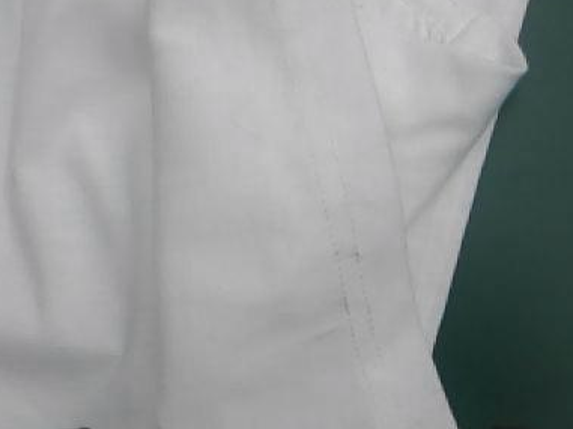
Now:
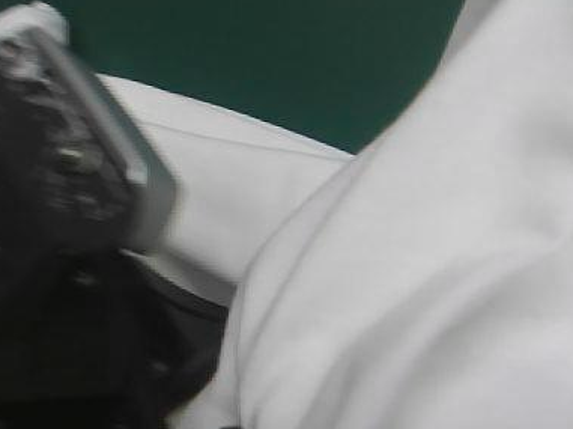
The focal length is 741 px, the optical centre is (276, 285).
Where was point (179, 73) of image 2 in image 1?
out of view
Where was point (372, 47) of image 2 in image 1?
out of view
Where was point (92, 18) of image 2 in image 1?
out of view
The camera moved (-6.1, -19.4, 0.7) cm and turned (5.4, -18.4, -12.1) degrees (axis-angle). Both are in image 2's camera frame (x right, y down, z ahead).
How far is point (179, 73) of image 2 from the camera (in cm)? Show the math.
In image 1: out of view, so can't triangulate
Depth ≈ 36.3 cm
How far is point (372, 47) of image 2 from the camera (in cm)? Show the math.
In image 1: out of view, so can't triangulate
Depth ≈ 31.9 cm
